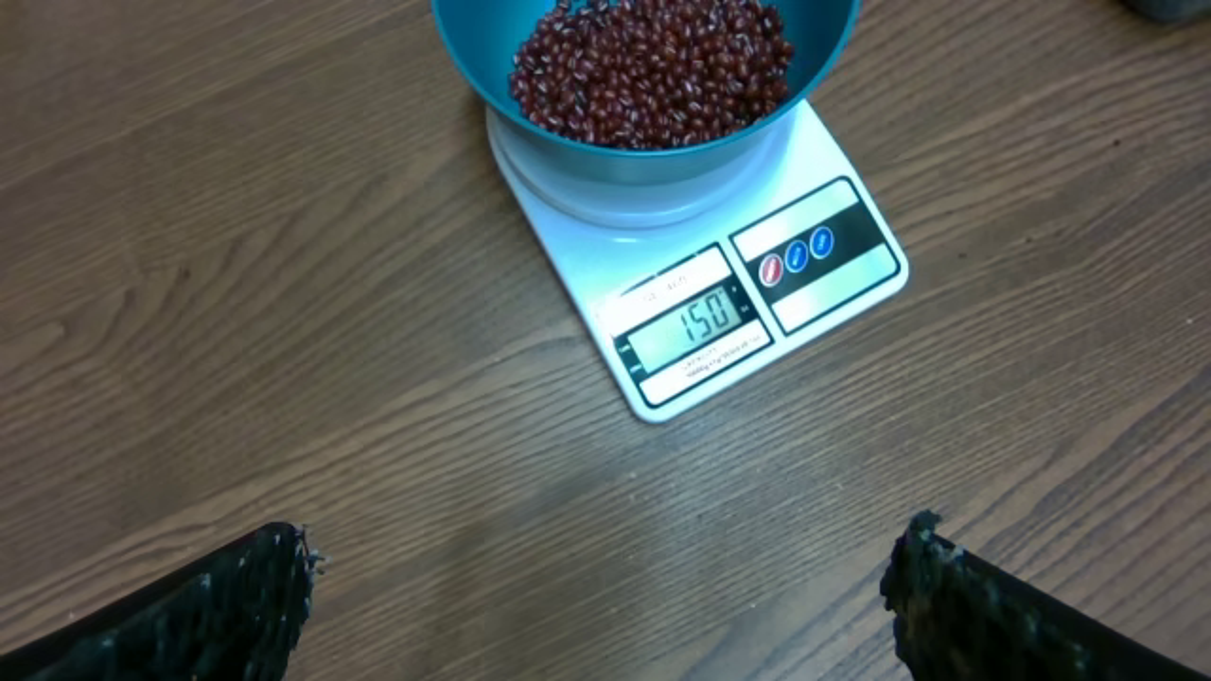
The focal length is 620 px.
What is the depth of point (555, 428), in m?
0.301
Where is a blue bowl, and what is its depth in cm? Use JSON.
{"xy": [485, 27], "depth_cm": 26.7}
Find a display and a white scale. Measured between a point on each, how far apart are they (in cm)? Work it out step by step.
Display: at (704, 318), depth ~ 29.2 cm
White scale: at (721, 263), depth ~ 29.5 cm
Gap in the image plane ~ 2.8 cm
Depth gap = 29.5 - 29.2 = 0.3 cm
Straight-line distance = sqrt(gap in the image plane**2 + depth gap**2) = sqrt(2.8**2 + 0.3**2) = 2.8 cm
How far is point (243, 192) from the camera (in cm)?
33.3
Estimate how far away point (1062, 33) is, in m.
0.339
